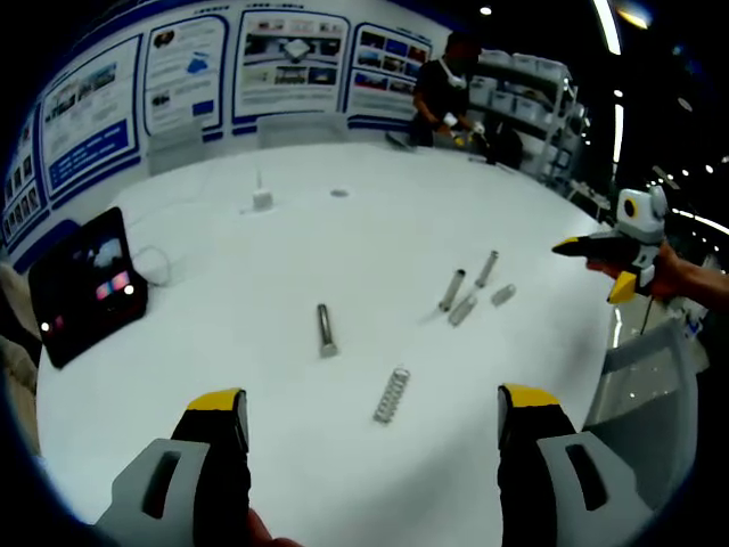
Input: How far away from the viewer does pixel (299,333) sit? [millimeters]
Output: 234 millimeters, roughly.
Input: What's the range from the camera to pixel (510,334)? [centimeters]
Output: That's 26.4 centimeters.
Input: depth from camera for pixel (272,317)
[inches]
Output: I'd say 9.6 inches.
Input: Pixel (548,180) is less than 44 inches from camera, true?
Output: No.
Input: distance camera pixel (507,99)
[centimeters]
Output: Depth: 168.5 centimeters.
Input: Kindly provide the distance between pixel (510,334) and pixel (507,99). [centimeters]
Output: They're about 272.7 centimeters apart.
